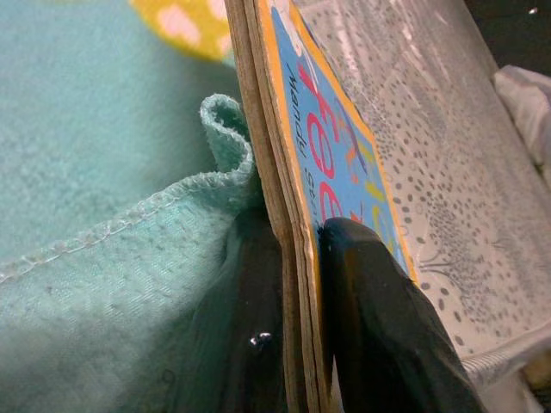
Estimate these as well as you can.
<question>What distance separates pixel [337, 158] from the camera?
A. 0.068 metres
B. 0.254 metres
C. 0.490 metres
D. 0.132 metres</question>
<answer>D. 0.132 metres</answer>
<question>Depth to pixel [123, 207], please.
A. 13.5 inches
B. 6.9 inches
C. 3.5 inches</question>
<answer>C. 3.5 inches</answer>
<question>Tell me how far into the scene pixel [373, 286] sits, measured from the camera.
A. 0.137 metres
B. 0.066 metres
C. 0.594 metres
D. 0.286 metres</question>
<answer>B. 0.066 metres</answer>
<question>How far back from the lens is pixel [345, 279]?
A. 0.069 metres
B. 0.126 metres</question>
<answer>A. 0.069 metres</answer>
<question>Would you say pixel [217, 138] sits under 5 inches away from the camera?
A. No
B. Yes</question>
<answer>B. Yes</answer>
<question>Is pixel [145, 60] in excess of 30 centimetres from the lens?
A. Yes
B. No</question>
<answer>B. No</answer>
